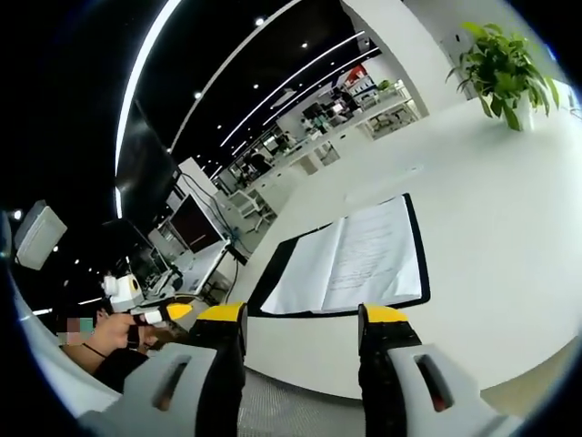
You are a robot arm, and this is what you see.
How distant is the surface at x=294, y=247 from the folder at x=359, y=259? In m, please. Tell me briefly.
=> Somewhere around 0.288 m.
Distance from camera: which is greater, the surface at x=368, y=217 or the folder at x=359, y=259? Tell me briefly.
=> Looks like the surface at x=368, y=217.
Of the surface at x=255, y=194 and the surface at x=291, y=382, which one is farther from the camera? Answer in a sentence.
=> The surface at x=255, y=194 is more distant.
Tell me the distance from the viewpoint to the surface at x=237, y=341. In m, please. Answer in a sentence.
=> It's 0.069 m away.
